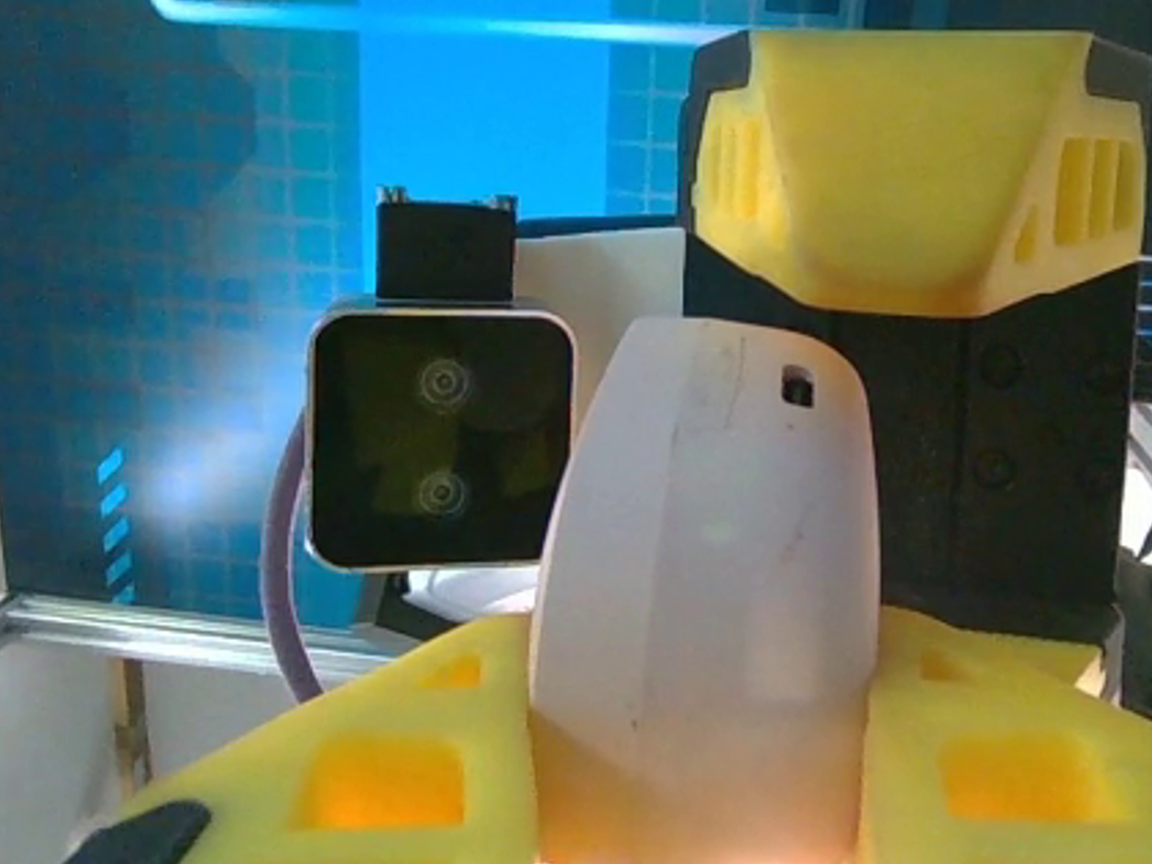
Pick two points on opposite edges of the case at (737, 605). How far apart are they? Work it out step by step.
Real size ~ 2.7 cm
Edges: (537, 592), (880, 615)
Size in pixels = sqrt((880 - 537)**2 + (615 - 592)**2) = 344 px
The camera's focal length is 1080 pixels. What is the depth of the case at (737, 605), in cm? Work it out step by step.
Depth = focal length * real size / size in pixels = 1080 * 2.7 / 344 = 8.5 cm
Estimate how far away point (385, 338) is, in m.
0.165
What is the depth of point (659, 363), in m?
0.096
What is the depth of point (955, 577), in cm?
16.7
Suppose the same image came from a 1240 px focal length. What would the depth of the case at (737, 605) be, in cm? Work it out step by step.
Depth = focal length * real size / size in pixels = 1240 * 2.7 / 344 = 9.7 cm
